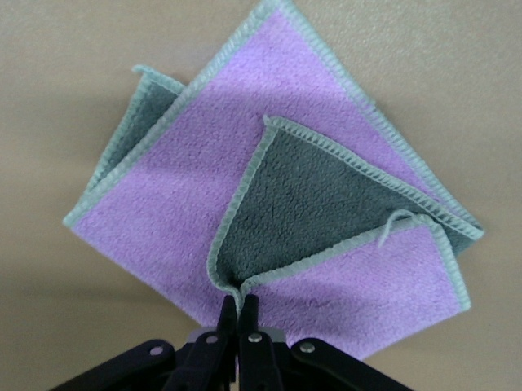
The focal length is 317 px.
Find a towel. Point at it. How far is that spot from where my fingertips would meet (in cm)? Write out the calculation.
Where the fingertips would meet: pixel (242, 311), depth ≈ 16.4 cm
Towel: pixel (180, 204), depth ≈ 15.3 cm
Forward = object depth - fingertip depth = 15.3 - 16.4 = -1.1 cm
Right of the fingertips ≈ -3.0 cm
Down from the fingertips ≈ -5.6 cm
Total distance = sqrt(forward^2 + right^2 + down^2) = sqrt((-1.1)^2 + (-3.0)^2 + (-5.6)^2) = 6.4 cm
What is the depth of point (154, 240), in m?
0.16
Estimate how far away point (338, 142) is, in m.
0.14
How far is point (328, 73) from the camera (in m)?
0.13
